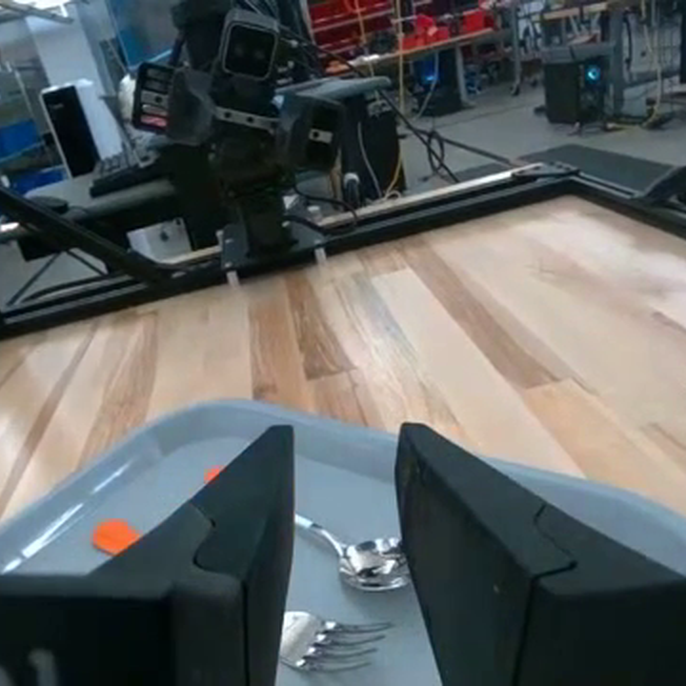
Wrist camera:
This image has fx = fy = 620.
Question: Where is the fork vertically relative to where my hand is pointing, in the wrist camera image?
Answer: Down 0.161 meters

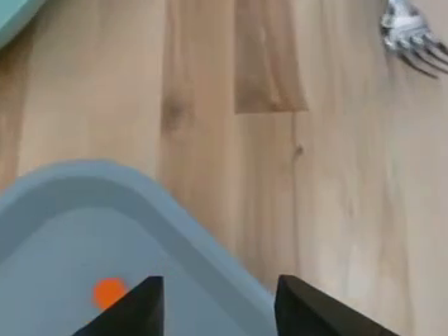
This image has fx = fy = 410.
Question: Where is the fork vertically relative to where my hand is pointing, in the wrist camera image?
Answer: Up 0.072 meters

